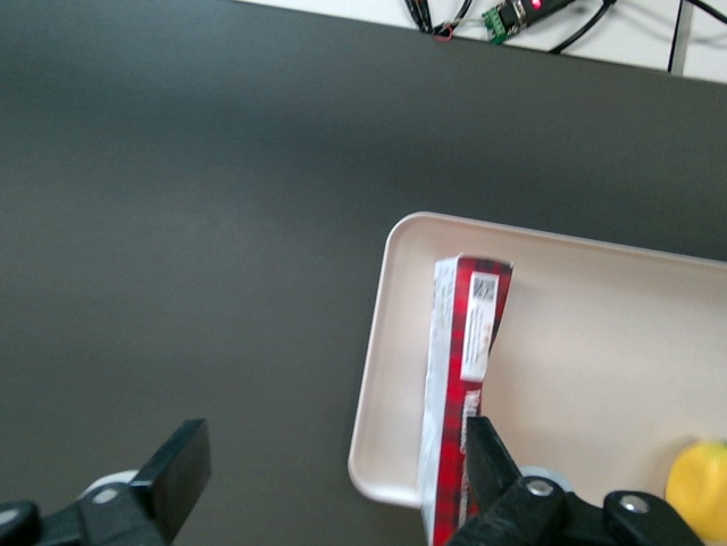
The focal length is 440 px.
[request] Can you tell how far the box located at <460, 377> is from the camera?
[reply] About 12.1in.
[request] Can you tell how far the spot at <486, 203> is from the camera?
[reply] About 16.3in.
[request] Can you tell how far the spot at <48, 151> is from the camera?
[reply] About 16.5in.
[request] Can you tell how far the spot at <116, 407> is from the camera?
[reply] About 16.5in.
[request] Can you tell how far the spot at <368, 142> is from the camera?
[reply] About 16.4in.
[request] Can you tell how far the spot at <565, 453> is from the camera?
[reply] About 16.2in.
